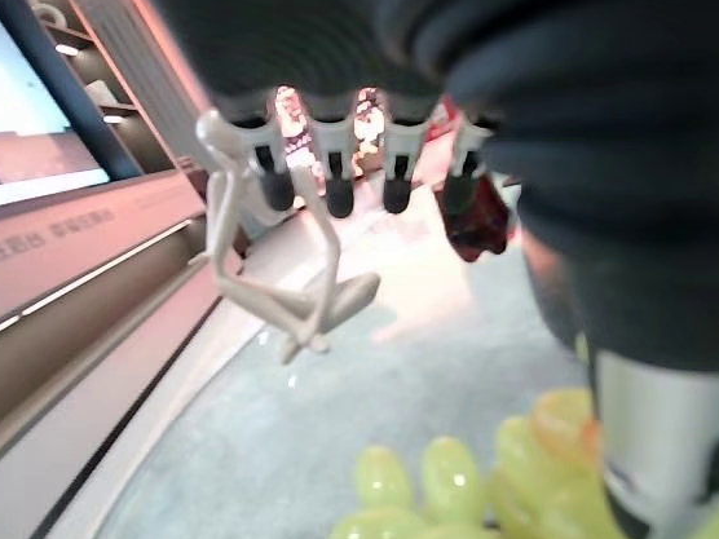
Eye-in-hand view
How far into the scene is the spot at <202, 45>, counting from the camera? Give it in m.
0.078 m.

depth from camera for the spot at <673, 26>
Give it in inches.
The camera is 1.6 in from the spot at <673, 26>.

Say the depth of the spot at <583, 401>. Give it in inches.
Somewhere near 5.4 in.

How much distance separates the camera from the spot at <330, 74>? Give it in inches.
The camera is 3.3 in from the spot at <330, 74>.

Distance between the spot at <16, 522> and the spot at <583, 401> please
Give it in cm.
They're about 135.2 cm apart.

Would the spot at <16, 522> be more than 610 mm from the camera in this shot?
Yes

